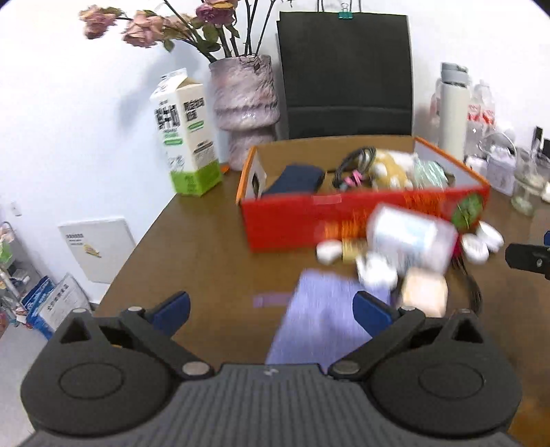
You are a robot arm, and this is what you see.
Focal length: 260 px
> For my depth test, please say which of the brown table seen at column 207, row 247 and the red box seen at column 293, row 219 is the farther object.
The more distant is the brown table.
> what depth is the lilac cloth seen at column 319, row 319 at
Around 20.8 centimeters.
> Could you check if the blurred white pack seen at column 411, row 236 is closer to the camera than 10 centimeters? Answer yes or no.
No
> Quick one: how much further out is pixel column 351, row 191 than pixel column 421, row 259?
Approximately 19.5 centimeters.
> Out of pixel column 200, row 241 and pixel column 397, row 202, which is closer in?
Should be pixel column 397, row 202.
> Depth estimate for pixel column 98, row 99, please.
The camera is 54.0 centimeters from pixel column 98, row 99.
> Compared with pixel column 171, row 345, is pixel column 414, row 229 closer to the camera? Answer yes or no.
No
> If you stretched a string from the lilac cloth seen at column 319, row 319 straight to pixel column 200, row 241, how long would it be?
Close to 19.7 centimeters.
